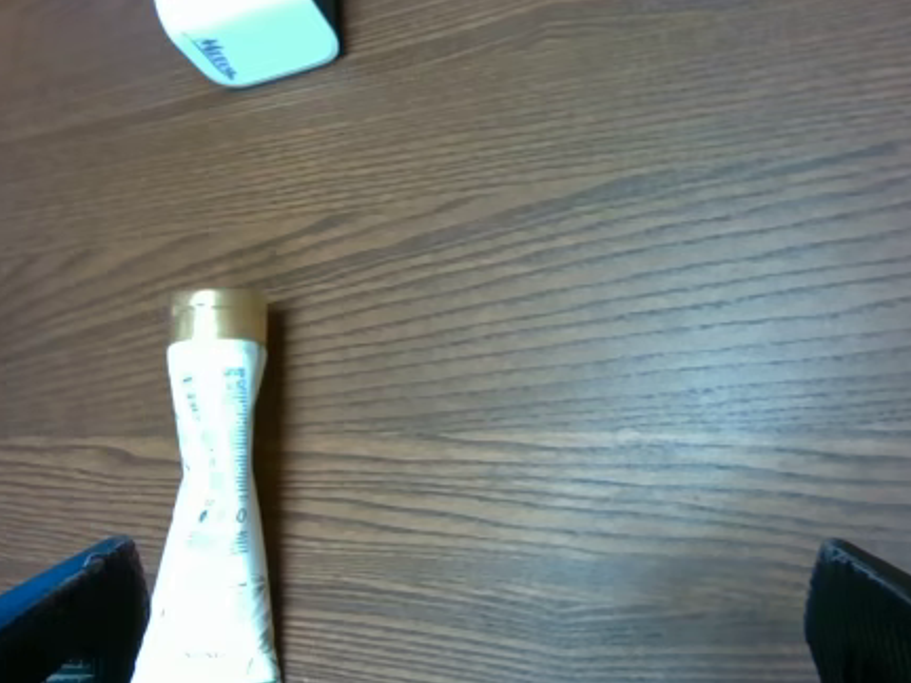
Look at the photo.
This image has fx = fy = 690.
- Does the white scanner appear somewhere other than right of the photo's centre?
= yes
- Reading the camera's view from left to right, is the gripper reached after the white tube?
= yes
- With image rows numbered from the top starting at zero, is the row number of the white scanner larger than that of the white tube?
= no
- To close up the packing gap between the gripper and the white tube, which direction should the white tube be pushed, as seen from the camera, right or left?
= right
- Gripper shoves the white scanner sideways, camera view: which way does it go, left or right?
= left
